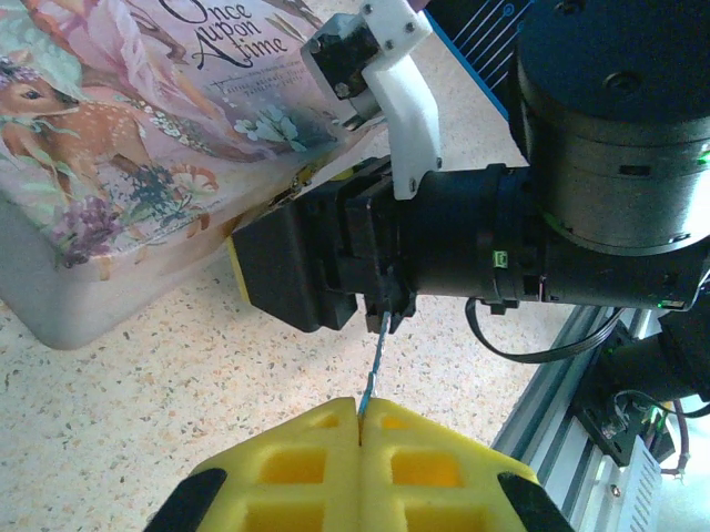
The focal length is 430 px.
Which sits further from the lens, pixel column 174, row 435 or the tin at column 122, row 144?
pixel column 174, row 435
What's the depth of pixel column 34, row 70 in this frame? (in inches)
about 6.2 inches
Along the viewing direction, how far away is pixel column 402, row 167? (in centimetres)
about 17.0 centimetres
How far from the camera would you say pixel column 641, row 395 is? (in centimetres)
about 40.4 centimetres
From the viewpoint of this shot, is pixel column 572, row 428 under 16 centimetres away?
no
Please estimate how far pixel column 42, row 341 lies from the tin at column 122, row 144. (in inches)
about 3.8 inches
